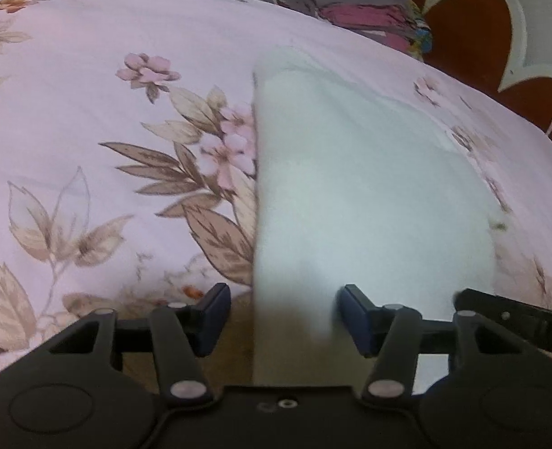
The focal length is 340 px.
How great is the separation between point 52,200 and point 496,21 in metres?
1.540

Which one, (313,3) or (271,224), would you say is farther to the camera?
(313,3)

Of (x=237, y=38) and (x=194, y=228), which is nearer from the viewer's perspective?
(x=194, y=228)

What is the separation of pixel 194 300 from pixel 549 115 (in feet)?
4.023

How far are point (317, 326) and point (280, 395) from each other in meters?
0.095

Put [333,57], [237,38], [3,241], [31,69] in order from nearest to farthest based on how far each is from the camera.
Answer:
[3,241] < [31,69] < [237,38] < [333,57]

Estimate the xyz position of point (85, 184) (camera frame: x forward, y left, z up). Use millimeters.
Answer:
(156, 100, 20)

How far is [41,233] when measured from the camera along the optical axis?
13.3 cm

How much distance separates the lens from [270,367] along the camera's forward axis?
0.139 meters

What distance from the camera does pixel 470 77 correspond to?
1.130 meters

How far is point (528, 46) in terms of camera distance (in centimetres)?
89.2

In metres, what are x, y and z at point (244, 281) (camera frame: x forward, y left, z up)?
(0.162, 0.015, -0.028)

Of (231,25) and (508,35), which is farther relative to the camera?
(508,35)

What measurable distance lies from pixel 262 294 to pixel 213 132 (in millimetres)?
115

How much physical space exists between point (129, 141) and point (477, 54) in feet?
4.753

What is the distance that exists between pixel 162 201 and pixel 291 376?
0.108 m

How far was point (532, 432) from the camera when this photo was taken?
0.124 feet

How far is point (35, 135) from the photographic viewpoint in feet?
0.519

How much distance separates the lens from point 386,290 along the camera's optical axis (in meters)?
0.178

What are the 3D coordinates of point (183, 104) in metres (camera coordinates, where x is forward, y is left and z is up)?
(0.221, 0.066, 0.084)

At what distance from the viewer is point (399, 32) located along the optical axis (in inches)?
45.94

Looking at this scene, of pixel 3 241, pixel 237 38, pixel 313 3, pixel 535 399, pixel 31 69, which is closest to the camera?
pixel 535 399

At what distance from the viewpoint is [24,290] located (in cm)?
11.5
